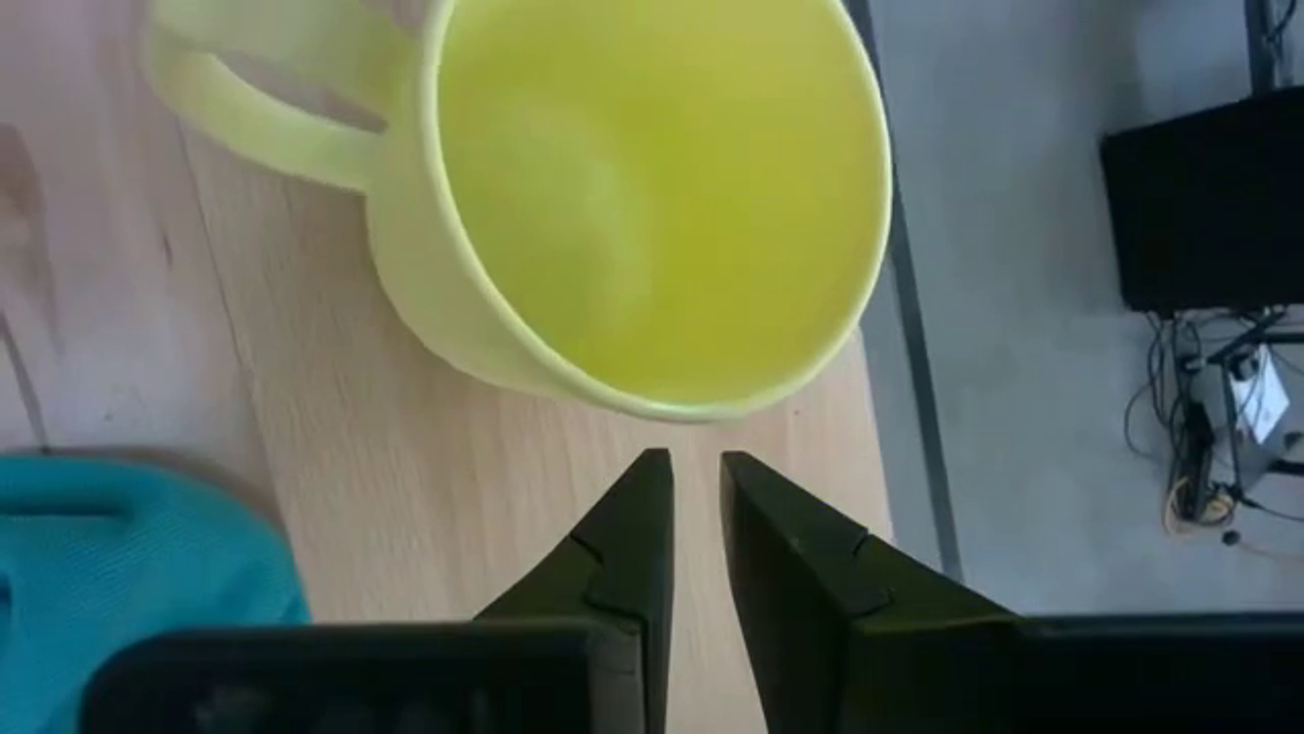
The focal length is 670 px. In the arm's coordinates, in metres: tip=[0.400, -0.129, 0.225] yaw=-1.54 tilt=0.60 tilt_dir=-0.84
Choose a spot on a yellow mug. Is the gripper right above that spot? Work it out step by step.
Yellow mug: pixel (622, 174)
Spot straight below the gripper: (541, 434)
Offset right in the image ≈ 0.007 m
Offset up in the image ≈ 0.064 m
Image right, in the arm's axes = (cos(yaw), sin(yaw)) = (cos(-1.54), sin(-1.54)) = (0.031, -1.000)
Image up, in the arm's axes = (-sin(yaw), cos(yaw)) = (1.000, 0.031)
Move = offset right × image right + offset up × image up = 0.007 × (0.031, -1.000) + 0.064 × (1.000, 0.031) = (0.064, -0.005) m
Target = tip + move = (0.400, -0.129) + (0.064, -0.005) = (0.464, -0.134) m
Distance to move = √(0.064² + (-0.005)²) = 0.064 m
Lined up (within 0.02 m)? 0.064 ≥ 0.02, so no
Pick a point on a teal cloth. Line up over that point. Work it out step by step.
Teal cloth: pixel (137, 553)
Spot straight below the gripper: (541, 434)
Offset right in the image ≈ -0.109 m
Offset up in the image ≈ -0.044 m
Image right, in the arm's axes = (cos(yaw), sin(yaw)) = (cos(-1.54), sin(-1.54)) = (0.031, -1.000)
Image up, in the arm's axes = (-sin(yaw), cos(yaw)) = (1.000, 0.031)
Move = offset right × image right + offset up × image up = -0.109 × (0.031, -1.000) + (-0.044) × (1.000, 0.031) = (-0.047, 0.108) m
Target = tip + move = (0.400, -0.129) + (-0.047, 0.108) = (0.353, -0.021) m
Distance to move = √((-0.047)² + 0.108²) = 0.118 m
Lined up before the move (within 0.02 m)? 0.118 ≥ 0.02, so no
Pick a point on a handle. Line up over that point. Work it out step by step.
Handle: pixel (322, 39)
Spot straight below the gripper: (541, 434)
Offset right in the image ≈ -0.059 m
Offset up in the image ≈ 0.062 m
Image right, in the arm's axes = (cos(yaw), sin(yaw)) = (cos(-1.54), sin(-1.54)) = (0.031, -1.000)
Image up, in the arm's axes = (-sin(yaw), cos(yaw)) = (1.000, 0.031)
Move = offset right × image right + offset up × image up = -0.059 × (0.031, -1.000) + 0.062 × (1.000, 0.031) = (0.060, 0.061) m
Target = tip + move = (0.400, -0.129) + (0.060, 0.061) = (0.460, -0.068) m
Distance to move = √(0.060² + 0.061²) = 0.086 m
Lined up before the move (within 0.02 m)? 0.086 ≥ 0.02, so no
